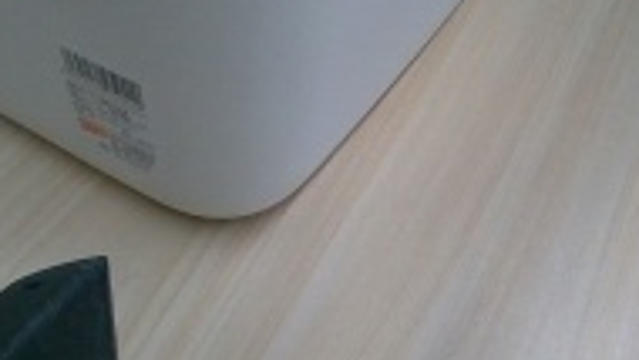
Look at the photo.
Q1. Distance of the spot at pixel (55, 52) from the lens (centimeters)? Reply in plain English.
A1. The camera sees the spot at pixel (55, 52) at a depth of 19.4 centimeters.

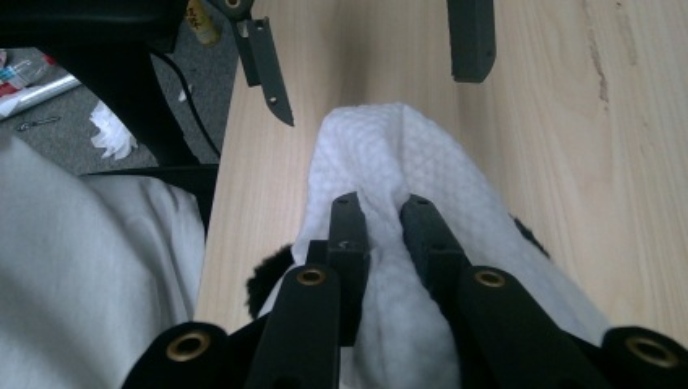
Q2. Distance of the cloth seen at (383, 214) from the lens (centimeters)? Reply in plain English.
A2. The camera sees the cloth seen at (383, 214) at a depth of 10.1 centimeters.

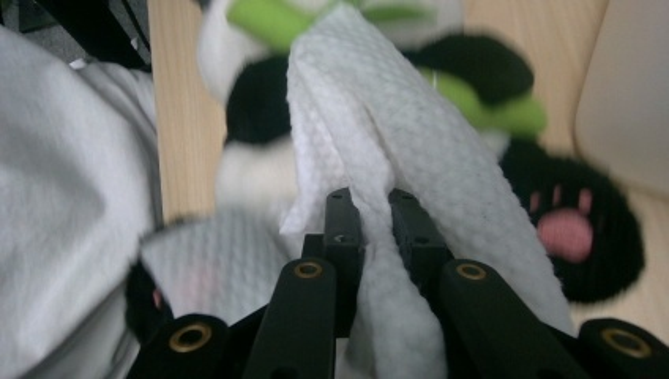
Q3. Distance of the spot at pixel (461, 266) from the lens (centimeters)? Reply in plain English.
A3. The camera sees the spot at pixel (461, 266) at a depth of 7.0 centimeters.

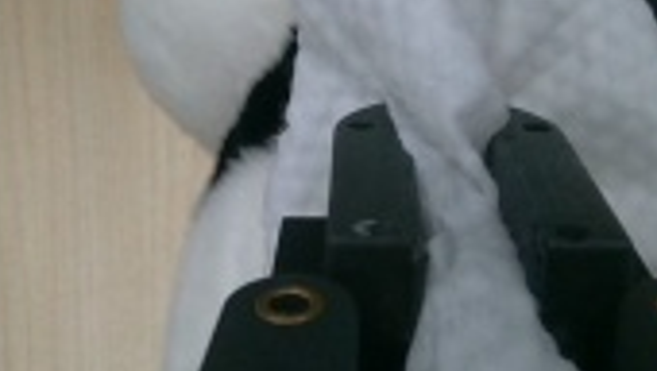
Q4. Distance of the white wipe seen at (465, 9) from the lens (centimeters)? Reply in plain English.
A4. The camera sees the white wipe seen at (465, 9) at a depth of 11.9 centimeters.

